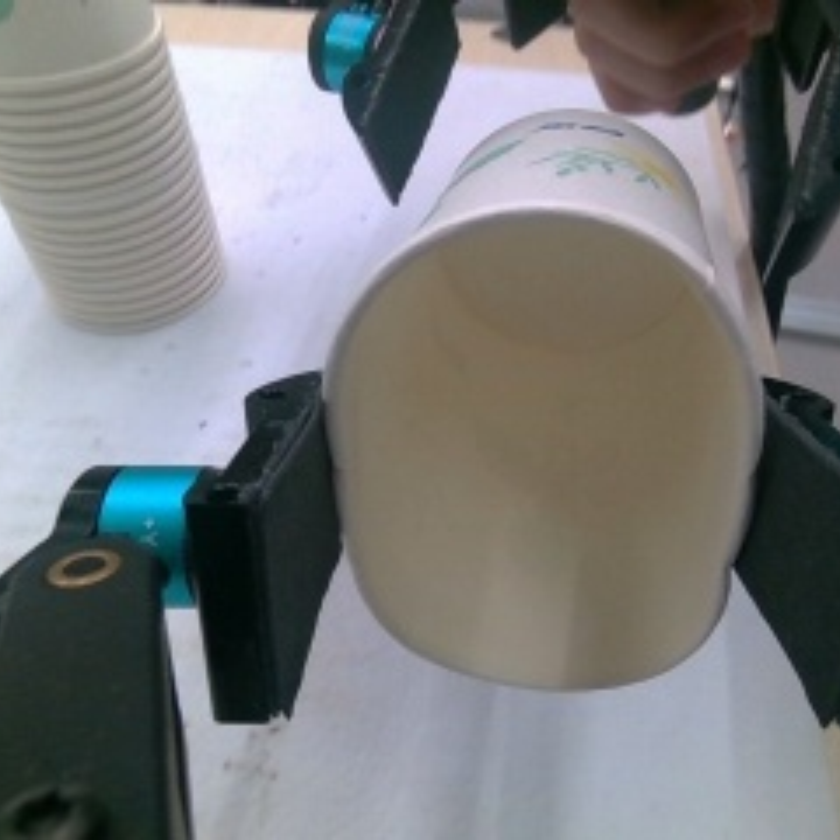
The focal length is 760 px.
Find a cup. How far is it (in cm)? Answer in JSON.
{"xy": [533, 491], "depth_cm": 12.8}
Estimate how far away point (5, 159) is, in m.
0.248
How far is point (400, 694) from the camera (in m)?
0.206
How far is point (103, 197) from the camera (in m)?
0.259
